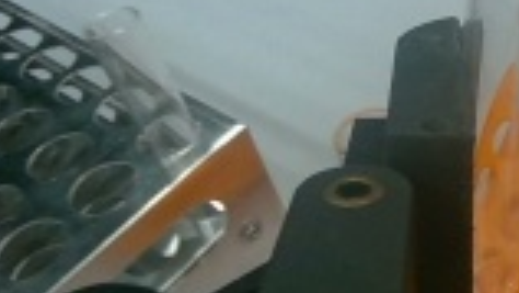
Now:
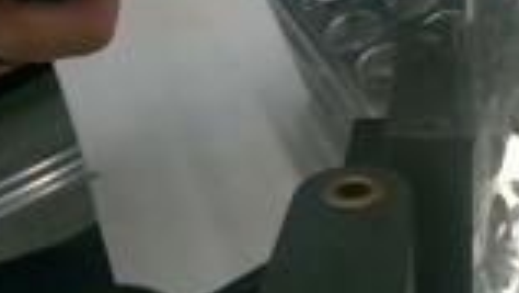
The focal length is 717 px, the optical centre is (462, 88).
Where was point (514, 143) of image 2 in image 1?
moved
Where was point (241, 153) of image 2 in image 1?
out of view
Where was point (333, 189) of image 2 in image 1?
on the gripper
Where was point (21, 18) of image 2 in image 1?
out of view
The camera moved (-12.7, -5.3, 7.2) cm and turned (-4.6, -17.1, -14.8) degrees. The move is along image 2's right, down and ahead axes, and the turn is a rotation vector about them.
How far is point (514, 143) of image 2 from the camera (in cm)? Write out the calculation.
Match in image 1: it moved, so can't triangulate
Depth ≈ 8.8 cm
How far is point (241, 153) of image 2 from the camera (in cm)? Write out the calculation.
Match in image 1: out of view, so can't triangulate
Depth ≈ 31.1 cm
